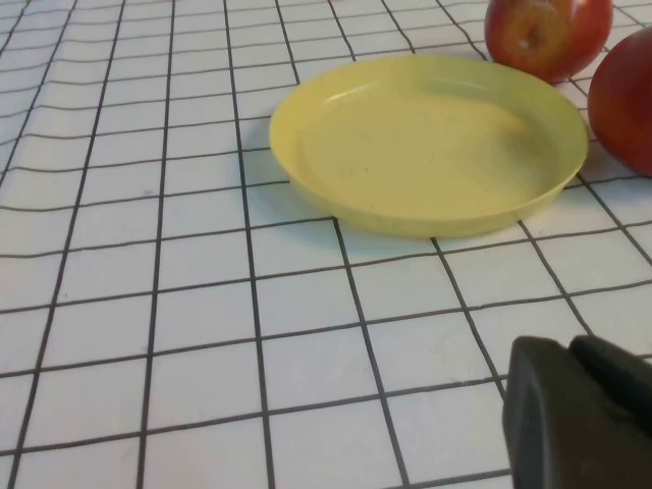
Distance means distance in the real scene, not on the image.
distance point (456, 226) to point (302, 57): 10 inches
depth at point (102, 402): 10 inches
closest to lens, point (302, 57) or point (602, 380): point (602, 380)
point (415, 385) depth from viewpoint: 10 inches
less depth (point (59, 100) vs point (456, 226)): point (456, 226)
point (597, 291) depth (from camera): 12 inches
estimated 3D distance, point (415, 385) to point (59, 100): 14 inches
